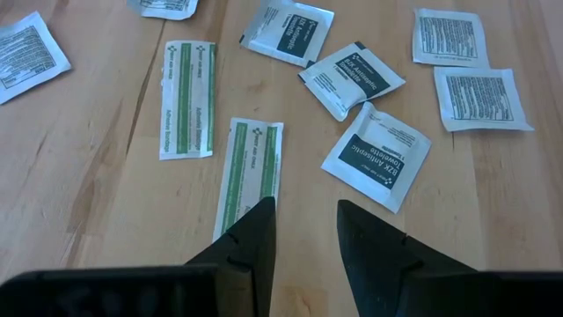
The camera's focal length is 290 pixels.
Question: If this photo were turned upside down, which would then appear lower in it: the square white packet at column 478, row 92 or the green strip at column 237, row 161?
Answer: the square white packet

Question: If this photo were flipped horizontally, which side of the square white packet at column 478, row 92 would the green strip appear on, right or left?
Answer: right

Question: Which half of the picture would contain the square white packet at column 478, row 92, right or left, after a flip that keeps the left and right edges where they are?
Answer: right

Question: Scanning upward from the bottom edge of the image, which of the square white packet at column 478, row 92 or the green strip do you hit last?
Answer: the square white packet

